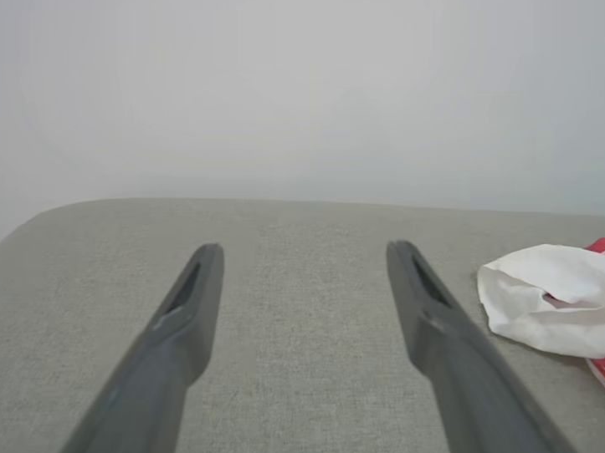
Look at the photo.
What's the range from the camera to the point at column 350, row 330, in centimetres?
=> 31.6 centimetres
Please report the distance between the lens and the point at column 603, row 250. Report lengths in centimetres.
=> 34.4 centimetres
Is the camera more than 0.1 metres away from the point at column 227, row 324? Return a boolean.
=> true
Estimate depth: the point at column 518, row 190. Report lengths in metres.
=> 0.651 metres
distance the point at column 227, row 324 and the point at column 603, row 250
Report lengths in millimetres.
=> 317 millimetres
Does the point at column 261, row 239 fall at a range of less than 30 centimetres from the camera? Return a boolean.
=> false
